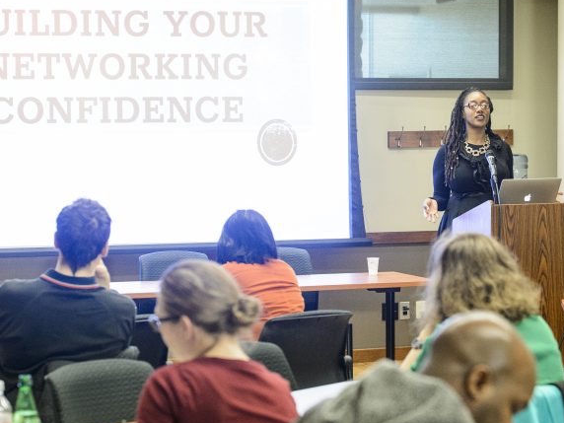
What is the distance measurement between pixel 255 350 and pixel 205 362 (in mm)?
1050

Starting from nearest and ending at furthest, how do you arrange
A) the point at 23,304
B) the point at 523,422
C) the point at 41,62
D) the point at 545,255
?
the point at 523,422 < the point at 23,304 < the point at 545,255 < the point at 41,62

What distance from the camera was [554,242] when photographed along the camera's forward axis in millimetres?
5008

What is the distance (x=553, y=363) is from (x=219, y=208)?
465 cm

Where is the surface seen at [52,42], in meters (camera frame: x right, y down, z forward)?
(-1.60, -1.17, 6.87)

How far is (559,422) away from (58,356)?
5.79ft

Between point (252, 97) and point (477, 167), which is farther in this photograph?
point (252, 97)

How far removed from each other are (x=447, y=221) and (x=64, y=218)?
9.08 ft

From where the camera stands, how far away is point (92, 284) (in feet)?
11.6

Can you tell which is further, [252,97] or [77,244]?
[252,97]

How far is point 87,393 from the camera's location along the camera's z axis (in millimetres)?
2845

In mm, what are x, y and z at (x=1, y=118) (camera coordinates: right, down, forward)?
(-1928, -637, 6793)

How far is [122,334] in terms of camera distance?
139 inches

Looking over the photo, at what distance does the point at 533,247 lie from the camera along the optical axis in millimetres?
4980

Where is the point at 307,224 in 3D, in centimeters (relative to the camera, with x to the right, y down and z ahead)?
(19, 9, 718)

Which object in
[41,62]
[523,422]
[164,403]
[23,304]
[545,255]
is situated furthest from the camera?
[41,62]

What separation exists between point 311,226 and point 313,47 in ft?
4.32

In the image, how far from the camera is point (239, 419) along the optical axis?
2.06 m

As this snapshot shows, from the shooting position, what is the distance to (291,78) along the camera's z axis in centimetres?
719

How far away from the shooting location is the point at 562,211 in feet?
16.4

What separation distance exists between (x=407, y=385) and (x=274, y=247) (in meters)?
3.62

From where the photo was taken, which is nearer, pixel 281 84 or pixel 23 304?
pixel 23 304

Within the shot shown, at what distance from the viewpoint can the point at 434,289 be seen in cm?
264
